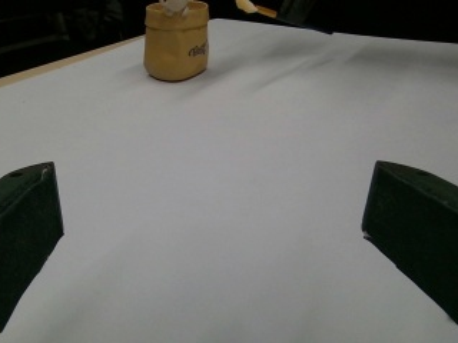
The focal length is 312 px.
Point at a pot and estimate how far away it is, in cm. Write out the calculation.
Pixel: (178, 37)
Edges: (145, 39), (208, 41)
Apparent size = √((208 − 145)² + (41 − 39)²) = 63 px
True size ≈ 7.5 cm
Distance = focal length × true size / apparent size = 312 × 7.5 / 63 = 37.1 cm
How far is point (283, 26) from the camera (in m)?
0.613
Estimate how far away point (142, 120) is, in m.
0.304
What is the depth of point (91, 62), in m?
0.458
